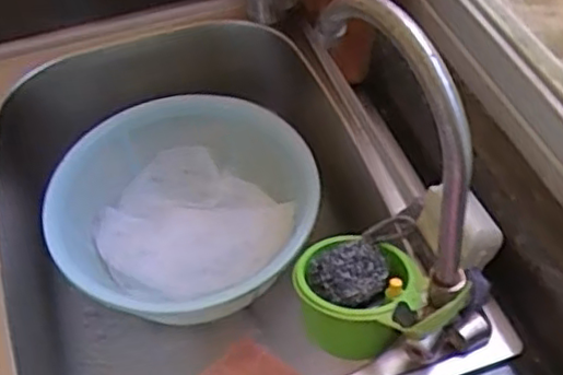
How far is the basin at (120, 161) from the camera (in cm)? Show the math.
Endpoints: (42, 206), (319, 206)
True size ≈ 32.9 cm
Size in pixels = 319 - 42 = 277 px
Focal length ≈ 710 px
Distance from the camera = focal length · true size / size in pixels = 710 · 32.9 / 277 = 84.3 cm
